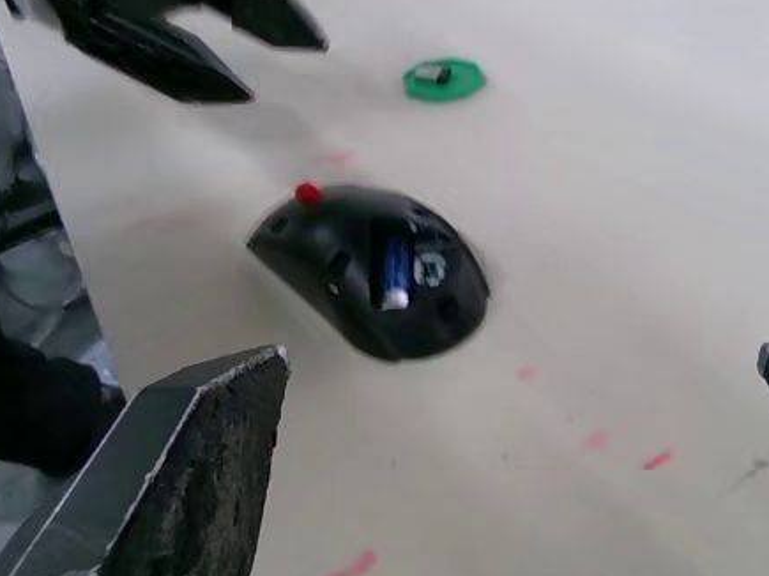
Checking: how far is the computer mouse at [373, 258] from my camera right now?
approx. 25.3 centimetres
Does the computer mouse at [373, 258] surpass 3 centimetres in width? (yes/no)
yes
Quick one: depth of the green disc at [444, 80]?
approx. 39.6 centimetres
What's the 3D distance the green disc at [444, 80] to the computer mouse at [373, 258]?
approx. 18.5 centimetres
